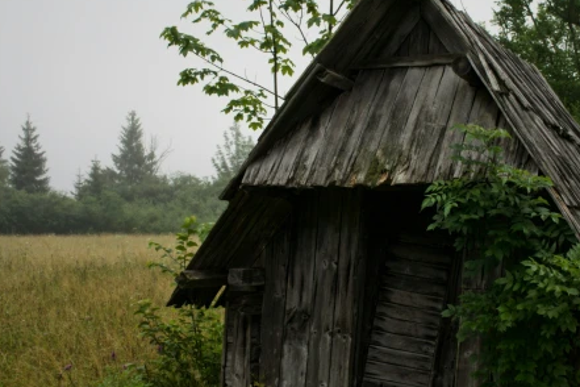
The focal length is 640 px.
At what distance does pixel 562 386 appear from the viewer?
13.8 feet

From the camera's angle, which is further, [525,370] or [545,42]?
[545,42]

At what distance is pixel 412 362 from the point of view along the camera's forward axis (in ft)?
18.2

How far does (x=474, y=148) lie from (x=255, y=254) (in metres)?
2.51

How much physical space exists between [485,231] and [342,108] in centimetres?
177

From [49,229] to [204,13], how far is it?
105ft

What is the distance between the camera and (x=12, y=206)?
3829 cm

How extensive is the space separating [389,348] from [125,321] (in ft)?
15.8

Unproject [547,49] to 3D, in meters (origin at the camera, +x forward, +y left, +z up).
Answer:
(15.16, -6.23, 3.49)

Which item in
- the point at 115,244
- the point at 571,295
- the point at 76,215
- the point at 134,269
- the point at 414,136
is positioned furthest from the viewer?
the point at 76,215

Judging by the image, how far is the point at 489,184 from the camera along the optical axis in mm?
4568

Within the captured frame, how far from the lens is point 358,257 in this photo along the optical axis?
5568 mm

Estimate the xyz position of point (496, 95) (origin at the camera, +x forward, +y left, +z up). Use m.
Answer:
(4.77, -1.56, 0.74)

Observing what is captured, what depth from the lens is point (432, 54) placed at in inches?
215

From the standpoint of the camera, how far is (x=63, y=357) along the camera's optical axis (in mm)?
7707

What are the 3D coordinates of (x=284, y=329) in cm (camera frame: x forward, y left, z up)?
(594, 4, -126)

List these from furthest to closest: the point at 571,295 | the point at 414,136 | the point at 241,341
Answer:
the point at 241,341 > the point at 414,136 > the point at 571,295

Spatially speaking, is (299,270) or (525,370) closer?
(525,370)

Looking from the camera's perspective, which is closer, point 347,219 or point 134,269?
point 347,219

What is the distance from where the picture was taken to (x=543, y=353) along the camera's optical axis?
14.1 feet

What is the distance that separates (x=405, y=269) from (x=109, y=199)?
3843cm

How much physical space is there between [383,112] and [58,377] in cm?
426

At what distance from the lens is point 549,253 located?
4.23m
